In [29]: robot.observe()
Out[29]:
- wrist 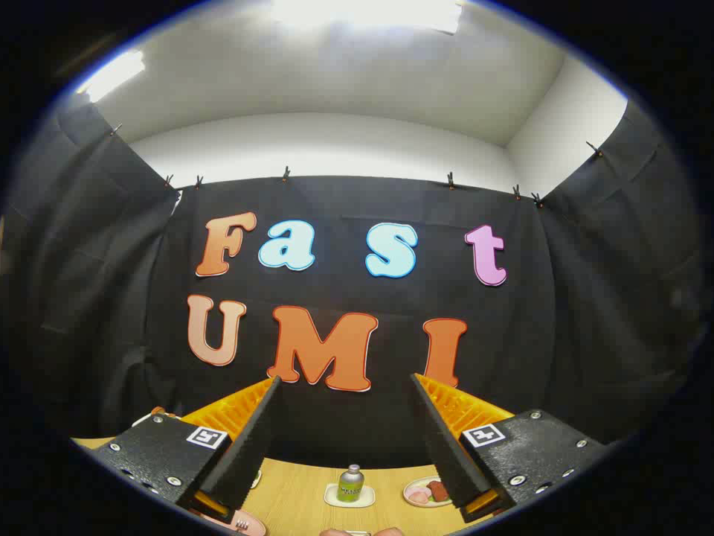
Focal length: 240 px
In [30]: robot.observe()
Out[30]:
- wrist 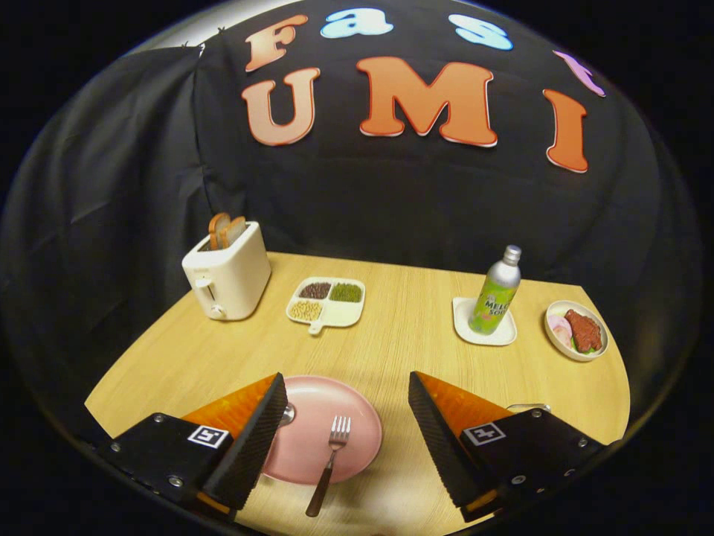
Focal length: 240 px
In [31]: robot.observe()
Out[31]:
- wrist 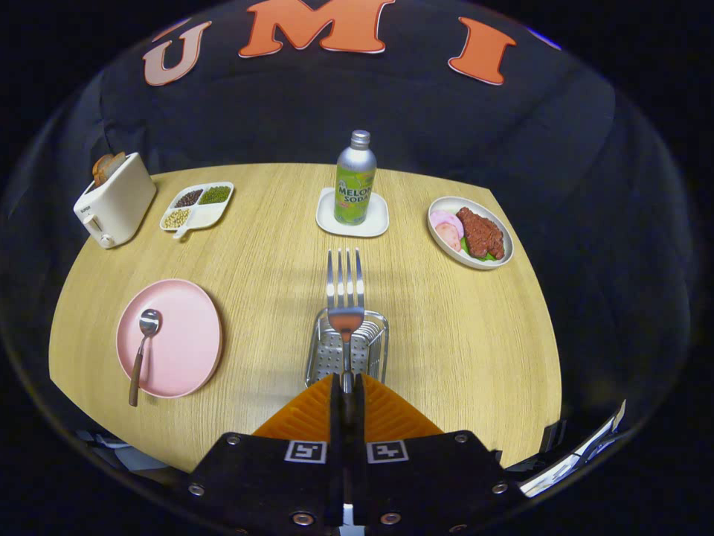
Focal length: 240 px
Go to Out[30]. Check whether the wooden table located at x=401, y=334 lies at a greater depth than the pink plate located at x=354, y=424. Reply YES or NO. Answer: YES.
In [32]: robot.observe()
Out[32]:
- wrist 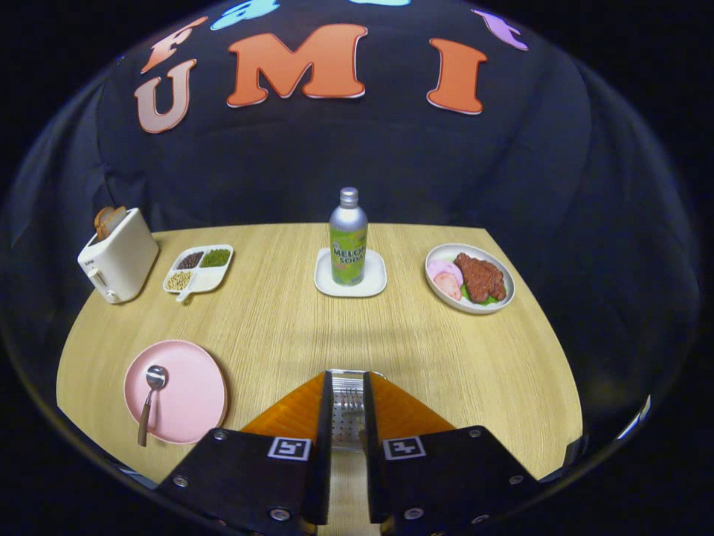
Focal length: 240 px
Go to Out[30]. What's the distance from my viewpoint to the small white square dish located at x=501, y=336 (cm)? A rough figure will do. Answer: 41 centimeters.
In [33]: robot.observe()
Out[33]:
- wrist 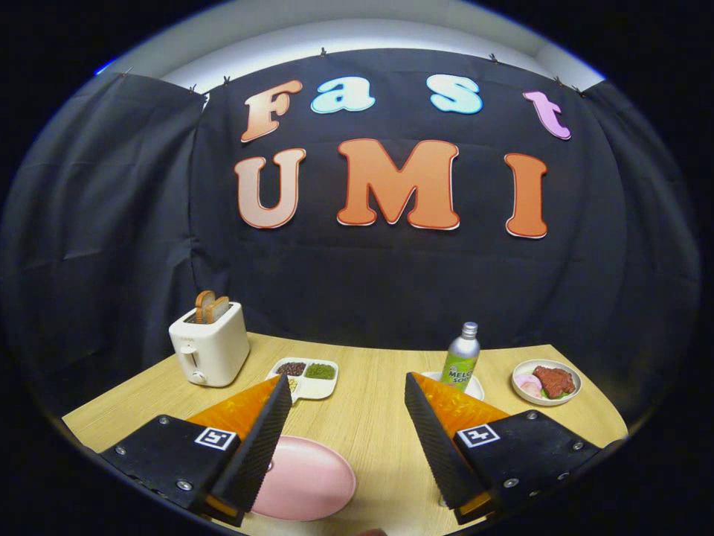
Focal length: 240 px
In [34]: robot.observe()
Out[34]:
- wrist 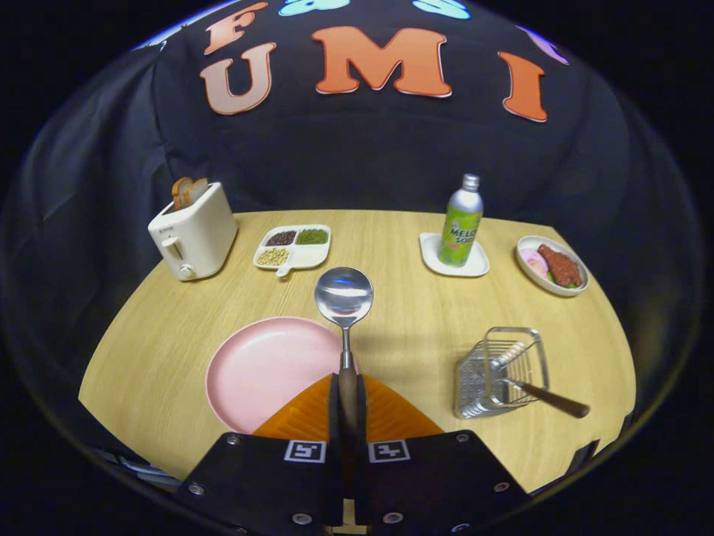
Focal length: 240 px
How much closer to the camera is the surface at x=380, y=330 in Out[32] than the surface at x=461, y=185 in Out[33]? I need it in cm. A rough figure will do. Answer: 25 centimeters.
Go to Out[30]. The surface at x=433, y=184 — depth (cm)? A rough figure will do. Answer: 59 centimeters.
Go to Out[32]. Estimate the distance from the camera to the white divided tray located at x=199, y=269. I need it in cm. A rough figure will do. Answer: 46 centimeters.
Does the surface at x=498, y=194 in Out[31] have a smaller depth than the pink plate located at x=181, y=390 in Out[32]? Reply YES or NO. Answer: NO.
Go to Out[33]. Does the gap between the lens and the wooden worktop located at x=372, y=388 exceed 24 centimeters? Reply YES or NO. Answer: YES.
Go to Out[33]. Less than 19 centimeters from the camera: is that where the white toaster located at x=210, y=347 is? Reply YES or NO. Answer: NO.
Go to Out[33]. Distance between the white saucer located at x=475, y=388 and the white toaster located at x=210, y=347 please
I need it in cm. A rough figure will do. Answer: 58 centimeters.
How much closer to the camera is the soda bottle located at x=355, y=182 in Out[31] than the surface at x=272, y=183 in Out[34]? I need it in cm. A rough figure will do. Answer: 37 centimeters.
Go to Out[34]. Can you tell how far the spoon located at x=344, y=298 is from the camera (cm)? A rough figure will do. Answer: 17 centimeters.
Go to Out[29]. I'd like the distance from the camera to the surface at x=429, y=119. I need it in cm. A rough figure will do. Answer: 238 centimeters.
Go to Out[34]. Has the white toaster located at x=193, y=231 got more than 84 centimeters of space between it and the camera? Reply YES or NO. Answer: NO.
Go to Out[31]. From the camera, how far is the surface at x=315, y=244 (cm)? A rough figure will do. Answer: 42 centimeters.
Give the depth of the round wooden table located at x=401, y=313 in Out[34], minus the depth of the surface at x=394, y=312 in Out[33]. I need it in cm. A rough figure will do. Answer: -36 centimeters.
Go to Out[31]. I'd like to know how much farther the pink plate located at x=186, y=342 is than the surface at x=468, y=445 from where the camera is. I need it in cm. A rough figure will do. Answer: 22 centimeters.
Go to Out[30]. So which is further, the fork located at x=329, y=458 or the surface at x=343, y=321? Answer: The surface at x=343, y=321.
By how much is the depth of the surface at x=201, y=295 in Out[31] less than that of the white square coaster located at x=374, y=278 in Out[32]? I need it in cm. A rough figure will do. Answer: 17 centimeters.
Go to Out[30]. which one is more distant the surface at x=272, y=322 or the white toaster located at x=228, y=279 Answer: The surface at x=272, y=322.
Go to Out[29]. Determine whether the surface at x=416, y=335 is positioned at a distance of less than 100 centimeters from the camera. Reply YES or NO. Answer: YES.
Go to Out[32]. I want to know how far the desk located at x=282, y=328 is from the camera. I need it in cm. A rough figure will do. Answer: 38 centimeters.
